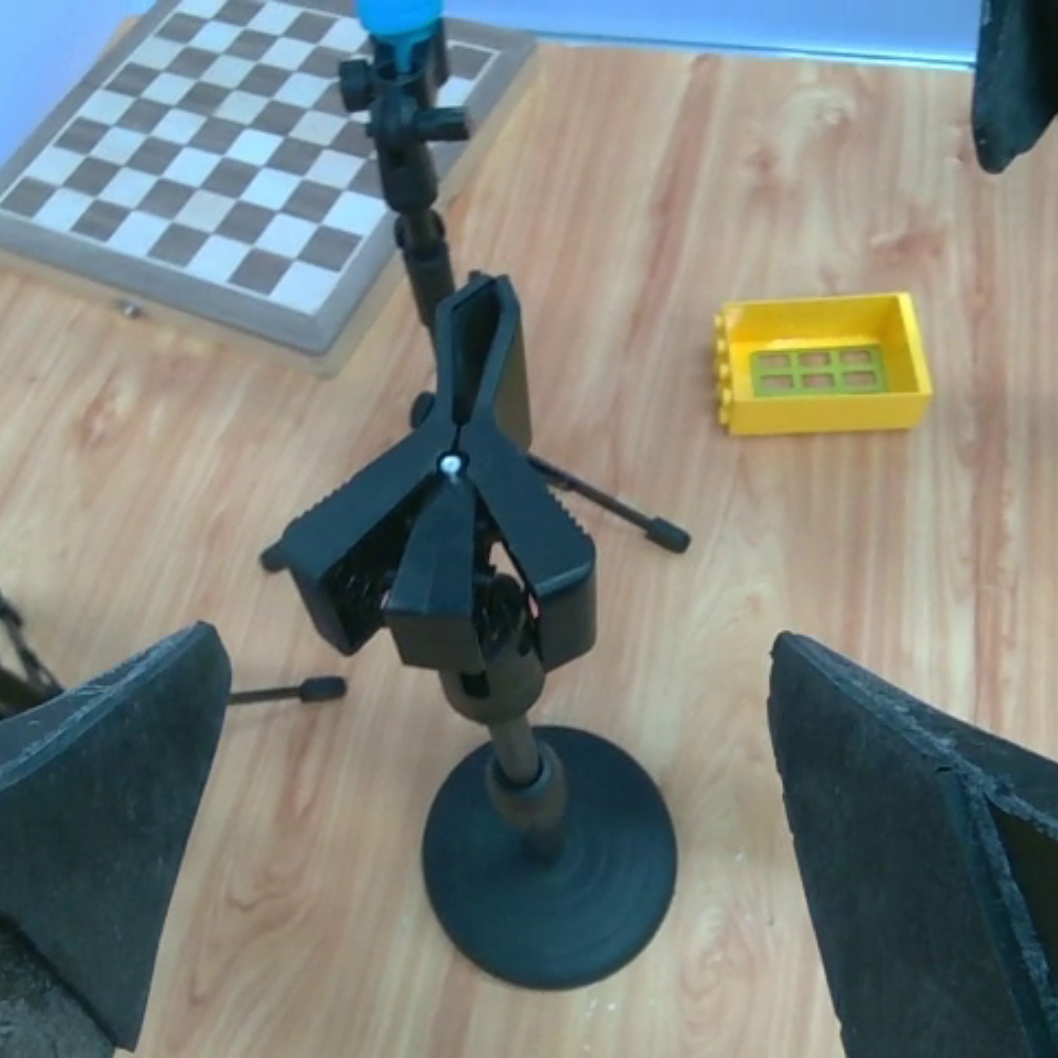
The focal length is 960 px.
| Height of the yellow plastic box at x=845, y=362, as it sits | 1.2 inches. |
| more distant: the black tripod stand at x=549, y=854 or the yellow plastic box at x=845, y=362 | The yellow plastic box. |
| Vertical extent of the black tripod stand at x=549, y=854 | 11.8 inches. |
